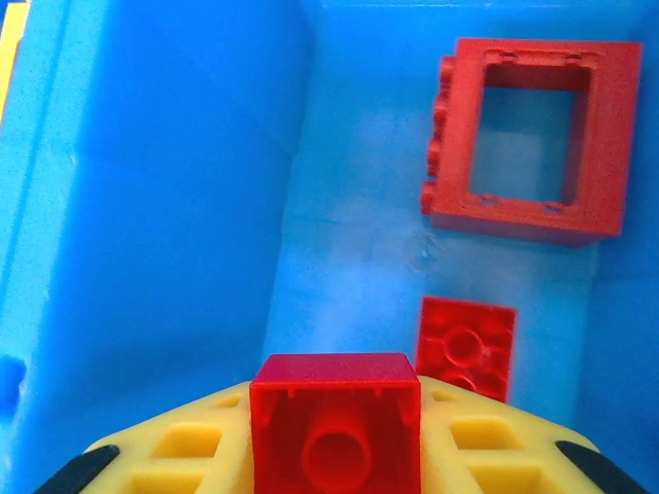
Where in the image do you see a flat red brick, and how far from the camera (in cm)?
[465,345], 13.8 cm

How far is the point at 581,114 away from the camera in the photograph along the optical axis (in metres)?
0.141

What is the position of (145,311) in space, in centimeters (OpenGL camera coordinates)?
(-4.8, -1.6, -10.3)

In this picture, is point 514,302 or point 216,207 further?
point 514,302

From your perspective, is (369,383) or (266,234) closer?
(369,383)

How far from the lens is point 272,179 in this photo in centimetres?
16.6

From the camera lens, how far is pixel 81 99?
0.079m

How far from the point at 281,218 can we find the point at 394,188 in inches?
2.03

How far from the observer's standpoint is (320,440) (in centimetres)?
6.7

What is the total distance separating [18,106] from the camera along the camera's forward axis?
0.270 ft

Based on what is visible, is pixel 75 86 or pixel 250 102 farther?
pixel 250 102

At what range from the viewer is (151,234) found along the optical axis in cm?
10.2

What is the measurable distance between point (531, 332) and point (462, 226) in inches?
1.92

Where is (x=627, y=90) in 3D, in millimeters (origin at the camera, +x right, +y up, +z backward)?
(96, 51, -128)

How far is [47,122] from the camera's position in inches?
3.16

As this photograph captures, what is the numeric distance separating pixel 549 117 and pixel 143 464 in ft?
0.561

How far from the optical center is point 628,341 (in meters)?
0.122

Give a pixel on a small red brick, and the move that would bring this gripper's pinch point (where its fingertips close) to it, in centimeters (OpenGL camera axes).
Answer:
[336, 420], offset (0.0, 0.7, 2.7)

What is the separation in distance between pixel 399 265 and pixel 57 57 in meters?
0.130
